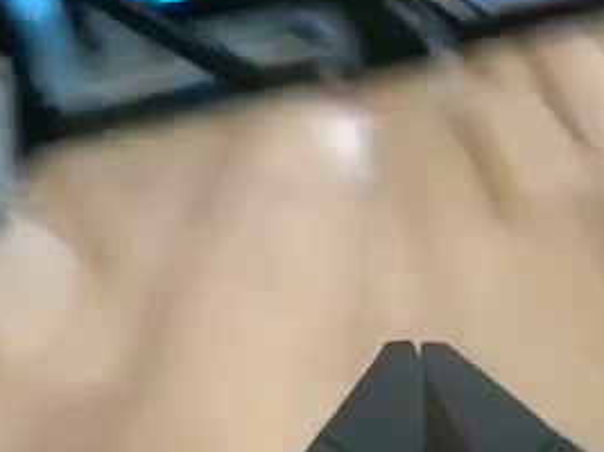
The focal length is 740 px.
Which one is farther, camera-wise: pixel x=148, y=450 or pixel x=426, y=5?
pixel x=426, y=5
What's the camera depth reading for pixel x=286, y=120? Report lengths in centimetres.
66.4 cm
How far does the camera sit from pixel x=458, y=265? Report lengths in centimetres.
39.6 cm
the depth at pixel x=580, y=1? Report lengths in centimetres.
69.2 cm
